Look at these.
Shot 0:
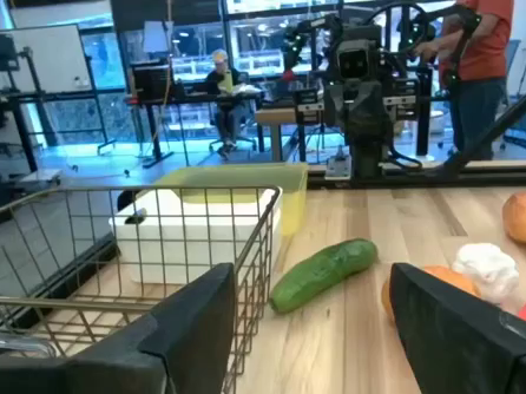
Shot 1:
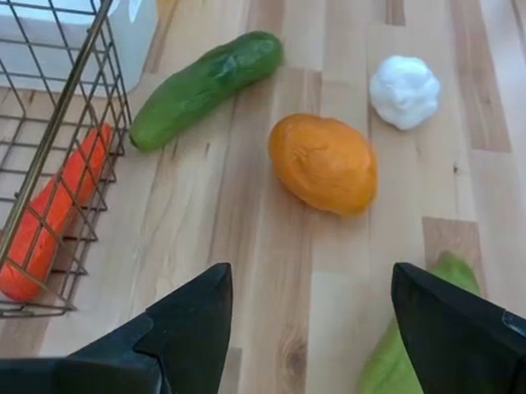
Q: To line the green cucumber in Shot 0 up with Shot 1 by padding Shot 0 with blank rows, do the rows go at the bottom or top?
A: Bottom.
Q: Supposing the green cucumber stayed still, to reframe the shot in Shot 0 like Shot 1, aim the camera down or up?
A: Down.
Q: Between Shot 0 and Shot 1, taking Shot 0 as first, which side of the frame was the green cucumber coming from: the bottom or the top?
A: The bottom.
